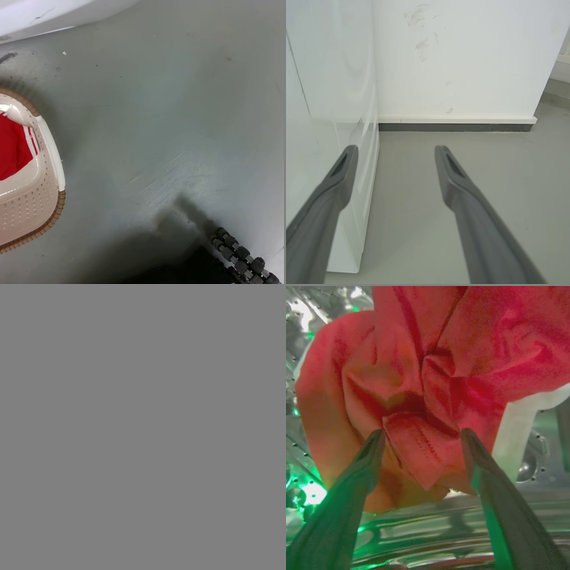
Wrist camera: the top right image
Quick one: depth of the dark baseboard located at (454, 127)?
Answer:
36.1 inches.
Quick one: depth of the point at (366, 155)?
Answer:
19.4 inches.
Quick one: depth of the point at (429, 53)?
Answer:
28.7 inches.
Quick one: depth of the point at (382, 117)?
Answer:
33.5 inches.
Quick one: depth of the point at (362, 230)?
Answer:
17.1 inches.
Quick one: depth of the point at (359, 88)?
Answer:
14.9 inches.
